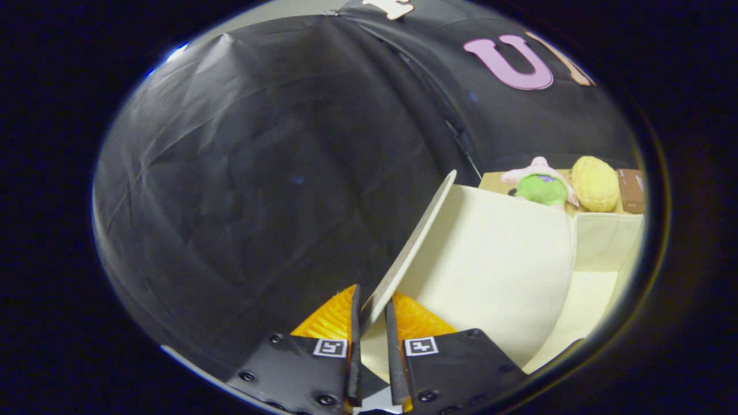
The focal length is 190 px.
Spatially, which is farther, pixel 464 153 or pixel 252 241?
pixel 464 153

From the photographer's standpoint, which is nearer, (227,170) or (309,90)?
(227,170)

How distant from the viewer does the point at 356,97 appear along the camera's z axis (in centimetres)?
40.7

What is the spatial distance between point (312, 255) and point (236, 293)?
0.562 ft

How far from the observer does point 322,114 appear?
0.350 metres

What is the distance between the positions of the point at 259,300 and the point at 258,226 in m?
0.154

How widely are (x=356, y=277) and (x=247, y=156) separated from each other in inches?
13.64

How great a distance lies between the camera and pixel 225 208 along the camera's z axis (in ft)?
0.784

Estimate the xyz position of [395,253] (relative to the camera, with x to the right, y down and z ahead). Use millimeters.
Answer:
(54, 109, 455)

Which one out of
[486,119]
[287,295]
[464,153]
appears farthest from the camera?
[464,153]

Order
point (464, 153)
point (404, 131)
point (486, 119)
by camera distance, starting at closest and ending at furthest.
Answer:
point (404, 131) → point (486, 119) → point (464, 153)

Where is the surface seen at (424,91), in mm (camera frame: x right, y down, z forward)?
(209, -585, 606)

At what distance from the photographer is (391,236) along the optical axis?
44.8cm

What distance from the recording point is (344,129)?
0.383 meters

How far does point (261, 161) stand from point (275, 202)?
0.088 m

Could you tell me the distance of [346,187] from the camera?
0.379 metres

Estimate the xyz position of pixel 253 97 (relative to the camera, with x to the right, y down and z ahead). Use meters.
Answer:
(-0.247, -0.277, 0.251)

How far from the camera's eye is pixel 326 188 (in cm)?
35.1

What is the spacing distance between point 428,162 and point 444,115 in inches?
14.17

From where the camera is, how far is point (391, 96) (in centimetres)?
49.0

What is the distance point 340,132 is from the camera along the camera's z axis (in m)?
0.377

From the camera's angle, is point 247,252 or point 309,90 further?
point 309,90

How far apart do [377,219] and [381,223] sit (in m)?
0.016
